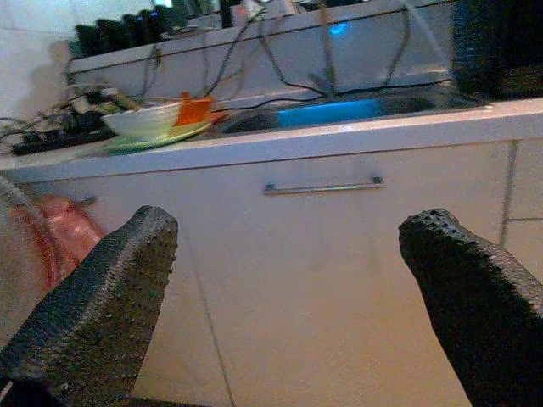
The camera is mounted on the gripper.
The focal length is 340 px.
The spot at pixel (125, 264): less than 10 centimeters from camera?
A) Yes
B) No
A

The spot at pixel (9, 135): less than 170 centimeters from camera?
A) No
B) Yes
B

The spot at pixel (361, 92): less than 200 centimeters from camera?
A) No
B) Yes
B

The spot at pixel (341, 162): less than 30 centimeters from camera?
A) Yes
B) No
B

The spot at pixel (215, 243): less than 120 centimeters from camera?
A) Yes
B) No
A

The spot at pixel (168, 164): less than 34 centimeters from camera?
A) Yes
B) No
B

